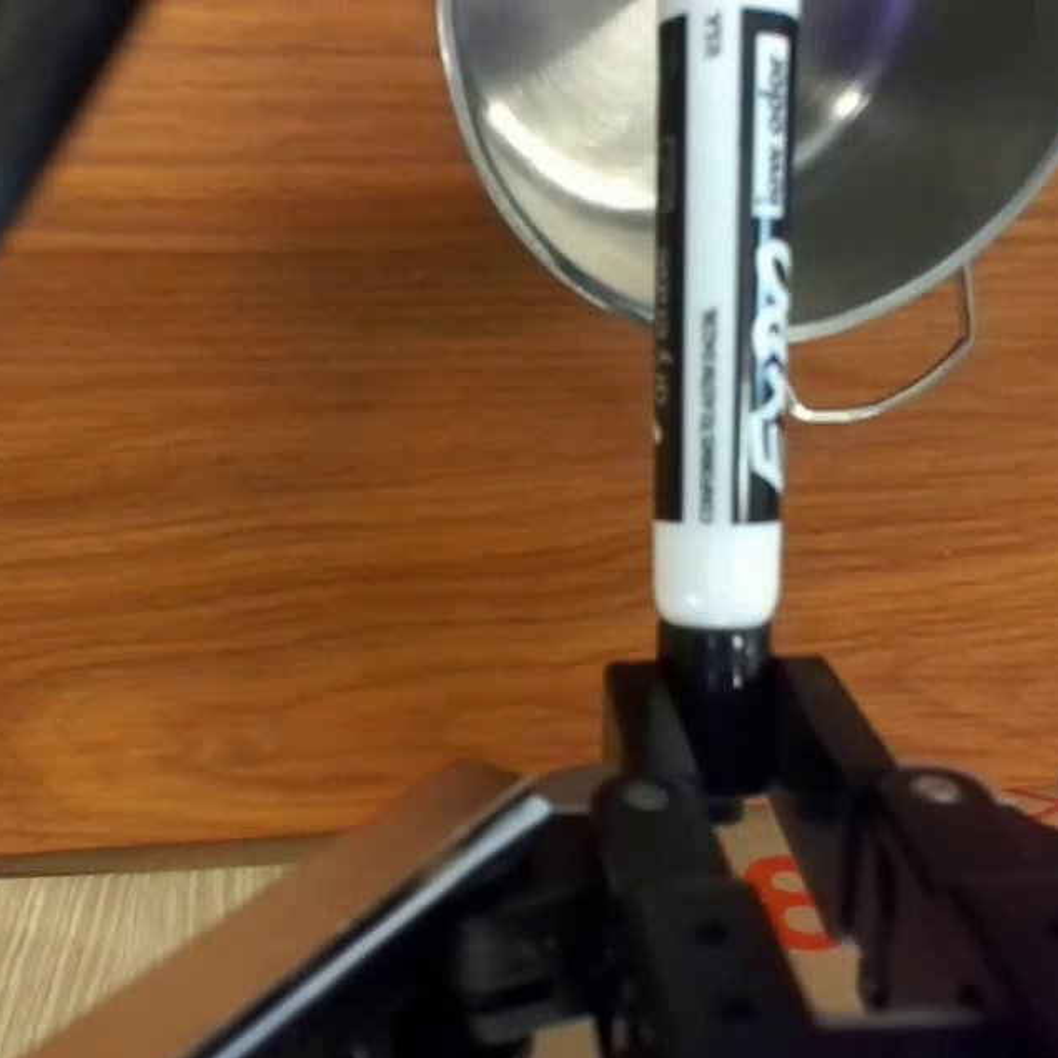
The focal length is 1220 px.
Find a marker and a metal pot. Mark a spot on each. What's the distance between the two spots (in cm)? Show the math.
Marker: pixel (726, 127), depth: about 14.6 cm
Metal pot: pixel (563, 113), depth: about 22.0 cm
Difference in the image plane: about 3.6 cm
Depth difference = 22.0 - 14.6 = 7.4 cm
Total distance = sqrt(difference in the image plane^2 + depth difference^2) = sqrt(3.6^2 + 7.4^2) = 8.2 cm
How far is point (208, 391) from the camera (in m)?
0.254
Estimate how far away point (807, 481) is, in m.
0.278
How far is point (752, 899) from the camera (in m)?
0.103
